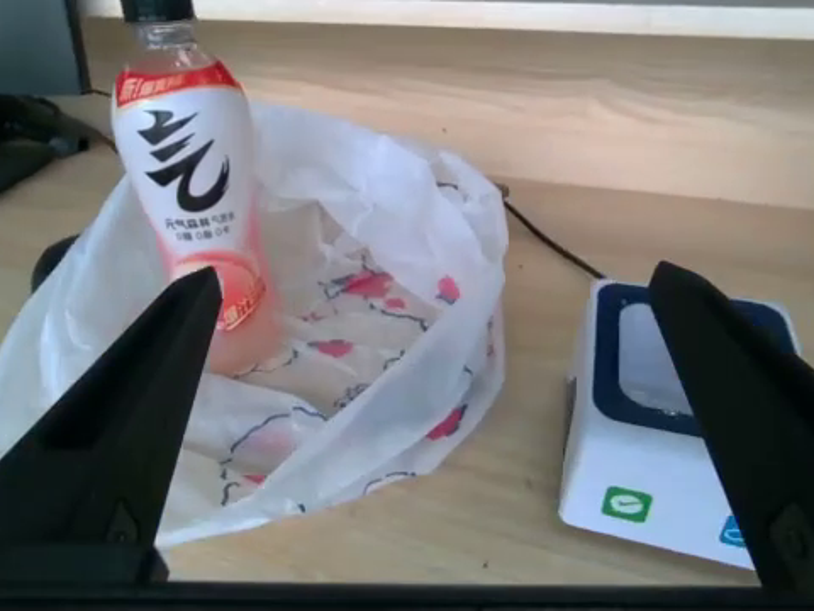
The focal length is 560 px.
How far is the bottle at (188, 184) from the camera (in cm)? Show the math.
Actual span ≈ 5.6 cm
Opposite edges: (138, 195), (253, 172)
Span in the image = √((253 - 138)² + (195 - 172)²) = 117 px
Depth = focal length × actual span / span in the image = 560 × 5.6 / 117 = 26.8 cm
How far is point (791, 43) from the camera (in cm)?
44.4
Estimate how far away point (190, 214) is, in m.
0.277
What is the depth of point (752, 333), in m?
0.094
